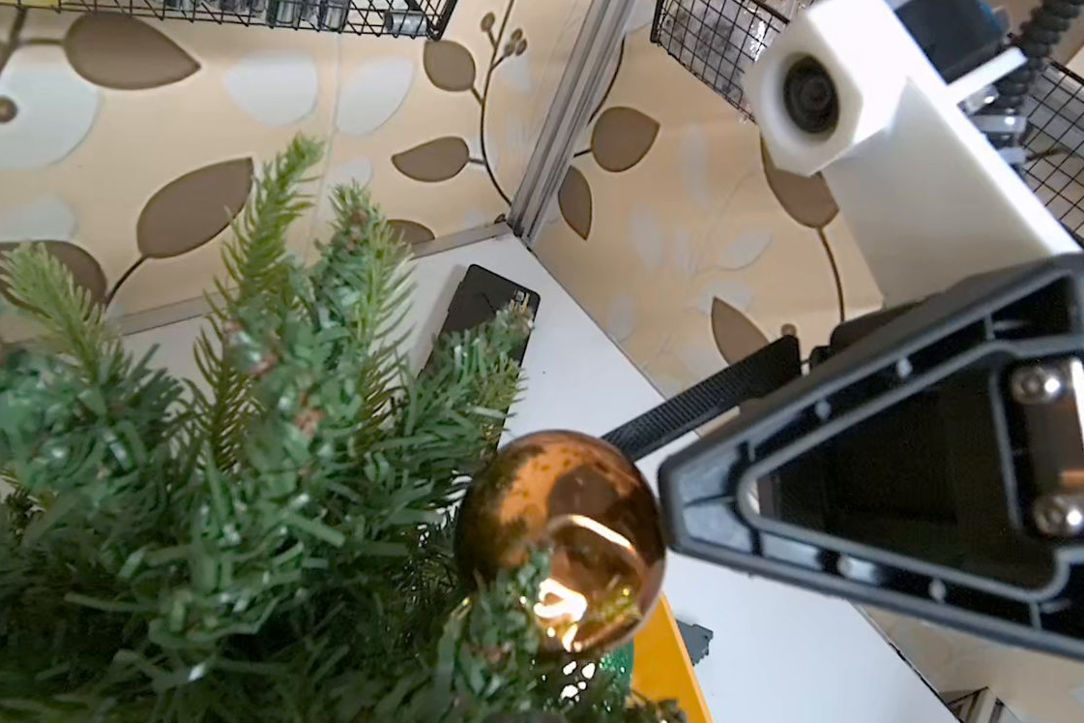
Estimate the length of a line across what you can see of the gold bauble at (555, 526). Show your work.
Physical span ≈ 4.1 cm
Edge pixels: (483, 470), (654, 603)
Span in pixels = √((654 − 483)² + (603 − 470)²) = 217 px
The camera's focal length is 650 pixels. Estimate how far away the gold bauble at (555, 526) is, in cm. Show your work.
Distance = focal length × physical span ÷ span in pixels = 650 × 4.1 ÷ 217 = 12.3 cm
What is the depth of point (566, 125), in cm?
77.8
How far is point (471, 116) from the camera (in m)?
0.694
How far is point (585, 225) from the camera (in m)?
0.835
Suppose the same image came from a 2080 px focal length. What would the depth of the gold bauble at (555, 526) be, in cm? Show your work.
Distance = focal length × physical span ÷ span in pixels = 2080 × 4.1 ÷ 217 = 39.3 cm
